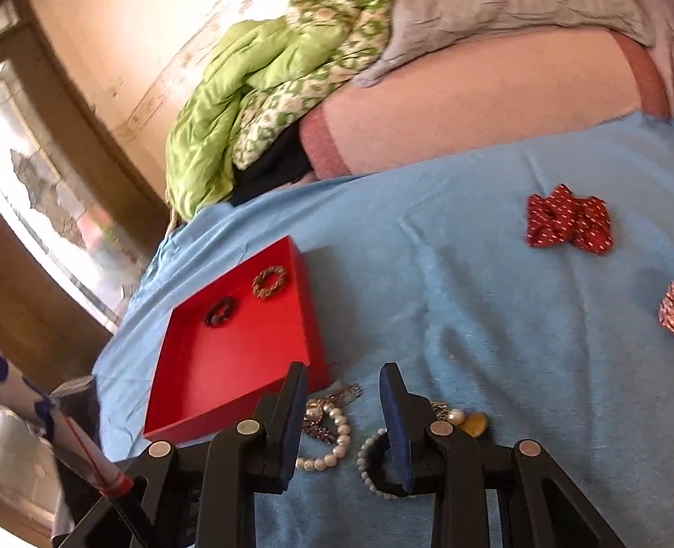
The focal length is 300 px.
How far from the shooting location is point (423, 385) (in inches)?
8.08

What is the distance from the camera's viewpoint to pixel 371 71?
45.9 centimetres

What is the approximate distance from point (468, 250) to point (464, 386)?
145 millimetres

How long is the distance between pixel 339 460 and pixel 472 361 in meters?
0.12

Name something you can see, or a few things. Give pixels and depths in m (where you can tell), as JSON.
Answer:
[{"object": "blue cloth", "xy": [492, 323], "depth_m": 0.211}, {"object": "red dotted bow", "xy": [569, 223], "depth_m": 0.195}, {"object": "small pearl bracelet", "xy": [361, 460]}]

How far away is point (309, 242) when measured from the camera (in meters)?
0.45

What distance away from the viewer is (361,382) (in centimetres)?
23.4

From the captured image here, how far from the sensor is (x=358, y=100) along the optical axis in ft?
1.65

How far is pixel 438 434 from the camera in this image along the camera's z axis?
0.235ft

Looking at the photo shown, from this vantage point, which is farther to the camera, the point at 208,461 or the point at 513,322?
the point at 513,322

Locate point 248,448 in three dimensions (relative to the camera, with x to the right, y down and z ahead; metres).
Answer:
(-0.024, 0.047, 0.068)

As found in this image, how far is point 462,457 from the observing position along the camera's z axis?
0.06 m

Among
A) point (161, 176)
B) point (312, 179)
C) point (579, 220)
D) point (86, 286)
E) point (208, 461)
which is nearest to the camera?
point (208, 461)

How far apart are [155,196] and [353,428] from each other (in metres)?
1.34

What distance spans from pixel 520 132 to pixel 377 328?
432 millimetres

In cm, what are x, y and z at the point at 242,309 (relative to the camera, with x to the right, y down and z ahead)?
(-13.2, 4.9, 39.8)

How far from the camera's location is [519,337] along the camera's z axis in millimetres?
190

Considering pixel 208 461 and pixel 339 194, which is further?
pixel 339 194
